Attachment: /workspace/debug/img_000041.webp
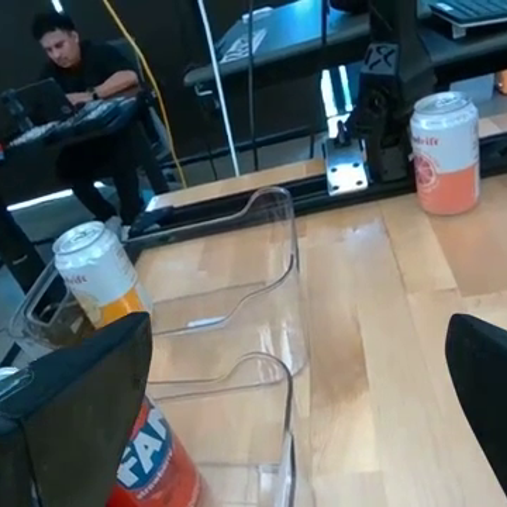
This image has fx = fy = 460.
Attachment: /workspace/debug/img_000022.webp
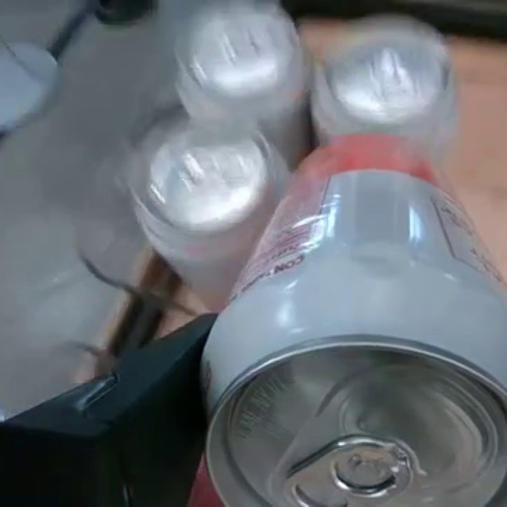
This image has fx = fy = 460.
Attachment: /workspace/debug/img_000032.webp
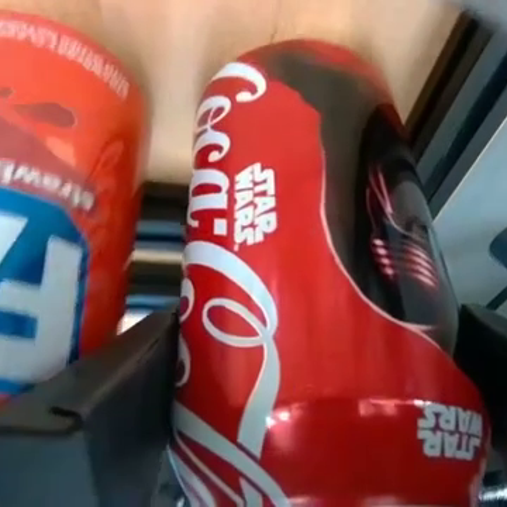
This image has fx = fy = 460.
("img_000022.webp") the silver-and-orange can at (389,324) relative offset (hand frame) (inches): right by 0.1; up by 0.8; back by 1.3
